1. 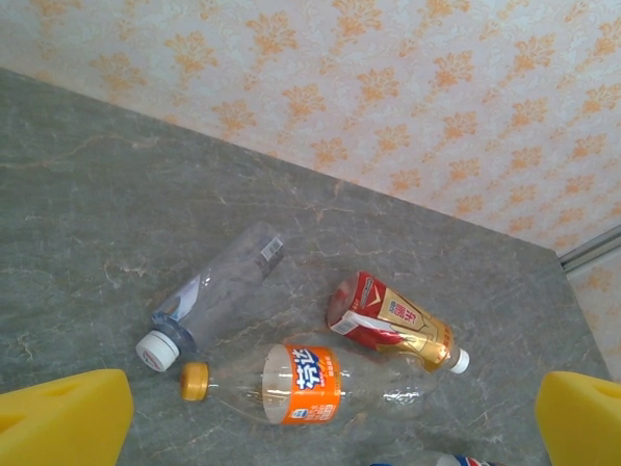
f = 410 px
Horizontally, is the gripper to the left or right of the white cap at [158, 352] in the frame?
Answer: Right.
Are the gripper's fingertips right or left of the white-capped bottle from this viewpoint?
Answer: Right.
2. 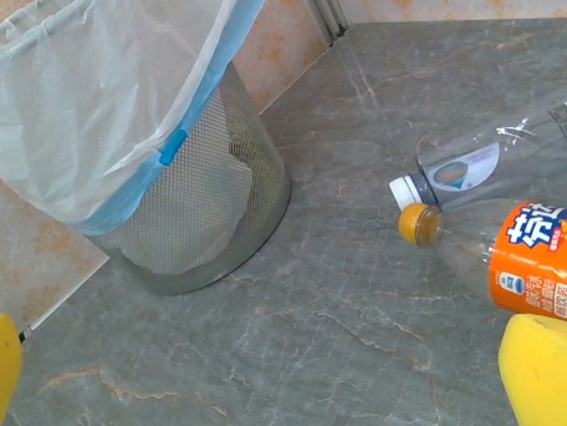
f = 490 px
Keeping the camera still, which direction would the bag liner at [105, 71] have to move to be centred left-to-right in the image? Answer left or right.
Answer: Right.
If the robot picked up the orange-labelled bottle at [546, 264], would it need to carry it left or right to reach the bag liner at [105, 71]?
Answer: Left.
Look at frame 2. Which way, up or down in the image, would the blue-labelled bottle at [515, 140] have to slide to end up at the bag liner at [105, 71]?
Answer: Up.
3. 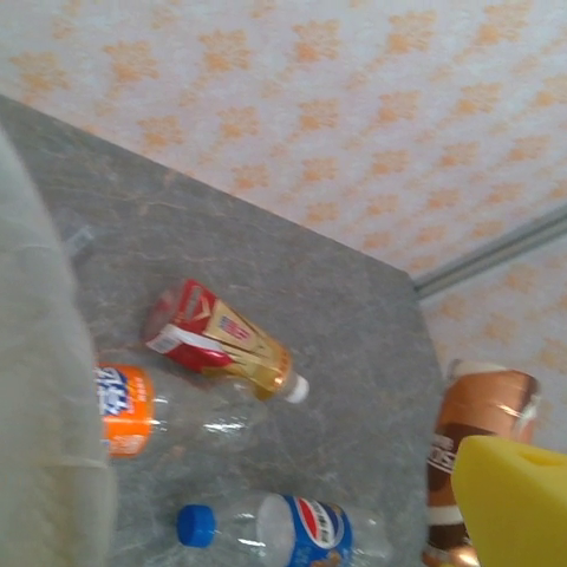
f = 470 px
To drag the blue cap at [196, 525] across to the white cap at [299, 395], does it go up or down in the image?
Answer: Up.
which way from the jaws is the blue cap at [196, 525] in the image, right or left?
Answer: Left.
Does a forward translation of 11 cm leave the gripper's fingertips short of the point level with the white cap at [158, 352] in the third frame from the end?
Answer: Yes.
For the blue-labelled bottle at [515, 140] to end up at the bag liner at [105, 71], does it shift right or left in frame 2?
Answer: Left.
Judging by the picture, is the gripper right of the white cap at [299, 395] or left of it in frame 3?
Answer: Left.
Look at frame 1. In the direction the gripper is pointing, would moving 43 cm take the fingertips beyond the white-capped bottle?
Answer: Yes.
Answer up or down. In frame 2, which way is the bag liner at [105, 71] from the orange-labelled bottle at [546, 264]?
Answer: Up.
